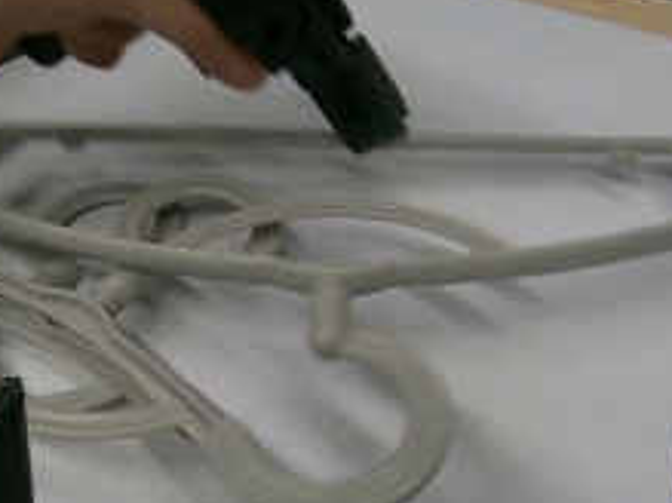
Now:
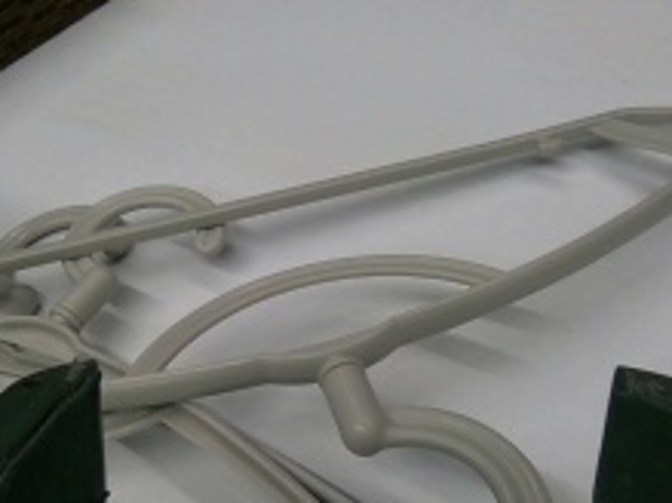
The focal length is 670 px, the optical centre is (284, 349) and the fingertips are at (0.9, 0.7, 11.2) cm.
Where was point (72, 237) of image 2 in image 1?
[126, 214]
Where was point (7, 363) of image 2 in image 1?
[36, 333]
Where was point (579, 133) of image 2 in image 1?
[657, 150]
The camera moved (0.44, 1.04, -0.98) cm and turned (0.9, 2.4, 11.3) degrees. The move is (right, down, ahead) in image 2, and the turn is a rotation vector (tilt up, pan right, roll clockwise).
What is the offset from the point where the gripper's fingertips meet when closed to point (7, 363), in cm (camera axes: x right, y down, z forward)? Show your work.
In image 1: (36, 333)
Lens distortion: small
Without the rotation = (36, 333) rotated by (-0.9, -2.4, -11.3) degrees = (6, 396)
Disparity in y = 396 − 363 = 33 px
Pixels from centre = 396 − 349 = 47 px
Depth = (focal length × move down − pixels from centre × move ahead) ÷ disparity = (670 × 1.04 − 47 × (-0.98)) ÷ 33 = (696.8 − (-46.06)) ÷ 33 = 742.86 ÷ 33 = 22.5 cm
Right of the camera = (x − centre x) × depth ÷ focal length = (7 − 284) × 22.5 ÷ 670 = -9.3 cm
Down from the camera = (y − centre y) × depth ÷ focal length = (363 − 349) × 22.5 ÷ 670 = 0.5 cm
Offset = (right, down, depth) − fingertips = (-9.3, 0.5, 22.5) − (0.9, 0.7, 11.2) = (-10.2, -0.2, 11.3) cm
Would the fingertips close on that exact spot? no
